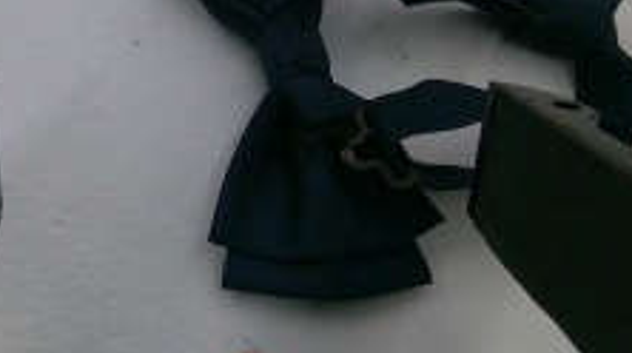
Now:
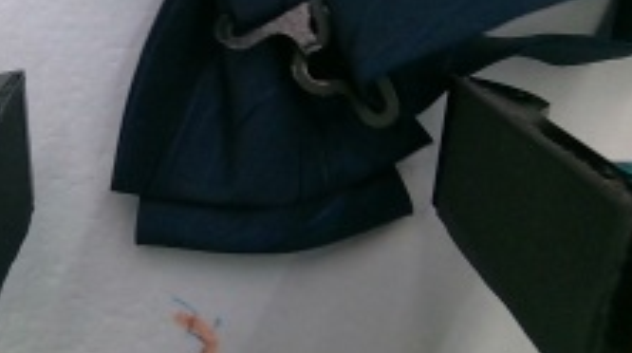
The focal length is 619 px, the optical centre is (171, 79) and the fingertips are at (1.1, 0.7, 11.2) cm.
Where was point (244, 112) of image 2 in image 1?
[306, 192]
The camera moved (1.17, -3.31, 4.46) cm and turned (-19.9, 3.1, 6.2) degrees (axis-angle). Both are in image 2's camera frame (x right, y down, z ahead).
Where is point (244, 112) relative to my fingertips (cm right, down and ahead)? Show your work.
Same point in image 1: (306, 192)
Lens distortion: small
With the camera's turn undone = (306, 192) rotated by (19.9, -3.1, -6.2) degrees = (271, -38)
Disparity in y = -38 - 112 = -150 px
Pixels from centre = -38 - 79 = -117 px
Depth = (focal length * move down - pixels from centre * move ahead) / disparity = (619 * (-3.31) - (-117) * 4.46) / (-150) = (-2048.89 - (-521.82)) / (-150) = -1527.07 / (-150) = 10.2 cm
Right of the camera = (x - centre x) * depth / focal length = (244 - 171) * 10.2 / 619 = 1.2 cm
Down from the camera = (y - centre y) * depth / focal length = (112 - 79) * 10.2 / 619 = 0.5 cm
Offset = (right, down, depth) - fingertips = (1.2, 0.5, 10.2) - (1.1, 0.7, 11.2) = (0.1, -0.2, -1.0) cm
If I closed now, would that point be between the fingertips? yes
